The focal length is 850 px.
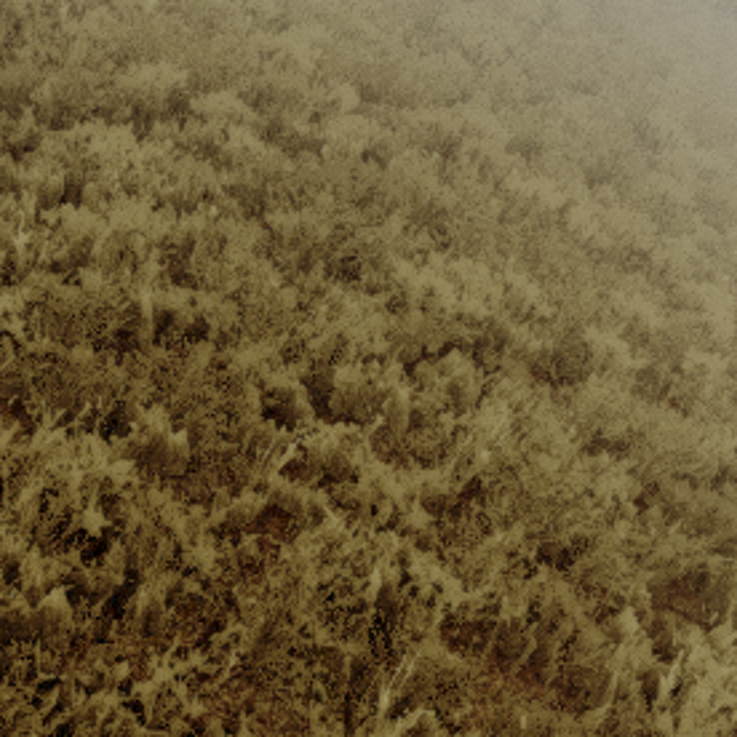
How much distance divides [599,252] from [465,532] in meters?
4.37

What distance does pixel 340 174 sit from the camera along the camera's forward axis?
6.77m

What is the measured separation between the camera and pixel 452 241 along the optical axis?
727 centimetres

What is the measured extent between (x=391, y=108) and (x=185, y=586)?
19.4 ft

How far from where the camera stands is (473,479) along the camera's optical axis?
18.6 feet

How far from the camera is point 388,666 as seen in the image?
4578mm

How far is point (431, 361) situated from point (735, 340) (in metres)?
3.17

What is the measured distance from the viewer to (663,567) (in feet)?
16.8

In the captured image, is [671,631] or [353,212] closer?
[671,631]

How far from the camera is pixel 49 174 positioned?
603cm

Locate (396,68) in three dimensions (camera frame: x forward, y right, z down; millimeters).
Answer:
(8995, 275, -3259)

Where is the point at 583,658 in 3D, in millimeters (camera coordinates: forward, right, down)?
(4576, 1113, 1418)

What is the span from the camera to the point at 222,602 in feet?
13.8

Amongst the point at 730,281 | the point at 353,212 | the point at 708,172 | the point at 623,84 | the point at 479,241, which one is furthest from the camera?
the point at 623,84

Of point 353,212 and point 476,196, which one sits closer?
point 353,212

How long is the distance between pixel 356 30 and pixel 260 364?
575 cm

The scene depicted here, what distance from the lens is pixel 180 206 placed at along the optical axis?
6443 millimetres

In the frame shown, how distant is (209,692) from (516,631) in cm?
148

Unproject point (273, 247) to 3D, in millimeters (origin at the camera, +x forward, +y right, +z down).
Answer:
(6562, -670, -935)

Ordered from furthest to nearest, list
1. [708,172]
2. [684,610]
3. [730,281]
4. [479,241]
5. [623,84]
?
[623,84], [708,172], [730,281], [479,241], [684,610]

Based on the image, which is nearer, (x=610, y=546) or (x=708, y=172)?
(x=610, y=546)

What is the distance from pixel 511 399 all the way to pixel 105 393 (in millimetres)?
2540

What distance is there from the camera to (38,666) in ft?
13.0
